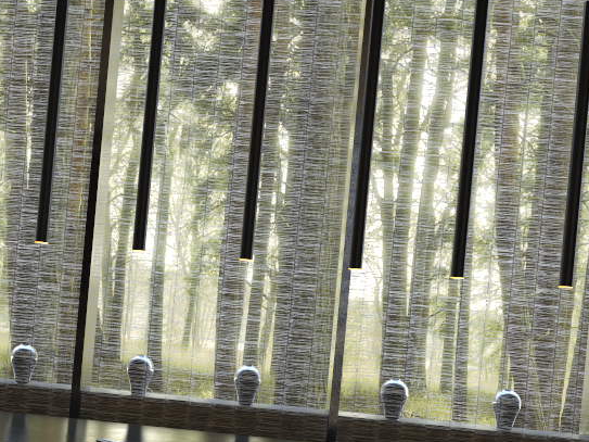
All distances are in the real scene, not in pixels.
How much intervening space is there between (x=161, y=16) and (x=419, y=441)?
2.78 metres

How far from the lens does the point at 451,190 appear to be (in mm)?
18746

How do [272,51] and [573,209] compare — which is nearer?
[573,209]

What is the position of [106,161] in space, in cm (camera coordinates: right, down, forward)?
(-110, -35, 562)

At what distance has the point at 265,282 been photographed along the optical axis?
5.58 meters

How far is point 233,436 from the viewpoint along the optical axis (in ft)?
16.0

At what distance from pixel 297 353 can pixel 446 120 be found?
43.0 ft

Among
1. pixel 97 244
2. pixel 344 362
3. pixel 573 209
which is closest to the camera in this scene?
pixel 573 209

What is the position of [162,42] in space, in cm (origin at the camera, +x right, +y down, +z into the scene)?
(-61, -81, 444)

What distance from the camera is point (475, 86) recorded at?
4.44 metres

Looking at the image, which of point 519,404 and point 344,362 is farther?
point 344,362

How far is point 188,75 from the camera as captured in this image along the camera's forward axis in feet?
61.7

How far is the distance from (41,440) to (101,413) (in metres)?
1.43

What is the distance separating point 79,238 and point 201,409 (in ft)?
44.3

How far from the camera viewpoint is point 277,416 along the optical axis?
5.51 m

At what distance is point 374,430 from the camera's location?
18.1 ft

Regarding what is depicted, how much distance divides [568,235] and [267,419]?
81.2 inches

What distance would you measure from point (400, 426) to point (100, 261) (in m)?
2.04

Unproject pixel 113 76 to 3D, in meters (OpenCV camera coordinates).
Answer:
(-1.09, -0.87, 5.80)

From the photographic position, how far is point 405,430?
552 centimetres

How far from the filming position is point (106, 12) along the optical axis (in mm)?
5640

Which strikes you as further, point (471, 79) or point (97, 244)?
point (97, 244)

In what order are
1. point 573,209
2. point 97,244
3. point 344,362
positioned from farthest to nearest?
point 344,362, point 97,244, point 573,209
